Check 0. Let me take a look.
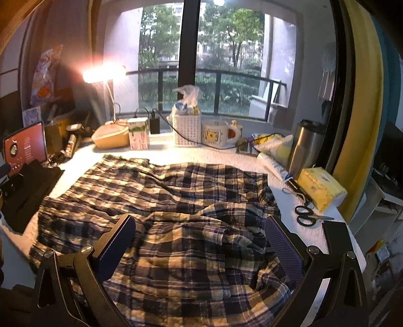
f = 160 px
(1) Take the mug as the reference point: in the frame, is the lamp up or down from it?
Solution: Up.
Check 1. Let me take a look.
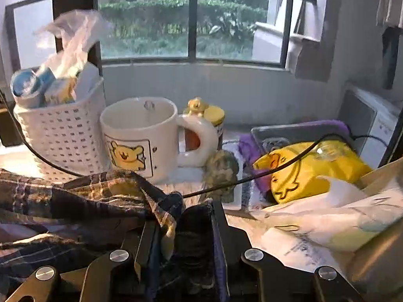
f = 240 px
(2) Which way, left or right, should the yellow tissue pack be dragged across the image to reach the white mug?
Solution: Left.
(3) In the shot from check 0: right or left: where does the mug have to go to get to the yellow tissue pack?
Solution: Right.
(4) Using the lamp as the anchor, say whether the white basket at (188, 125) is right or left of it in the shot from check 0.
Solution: Right.
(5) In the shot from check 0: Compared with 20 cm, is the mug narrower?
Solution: Yes.
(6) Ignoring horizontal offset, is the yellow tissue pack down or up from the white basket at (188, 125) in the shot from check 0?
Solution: Down.
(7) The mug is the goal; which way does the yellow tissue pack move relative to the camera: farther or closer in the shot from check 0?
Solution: Farther.
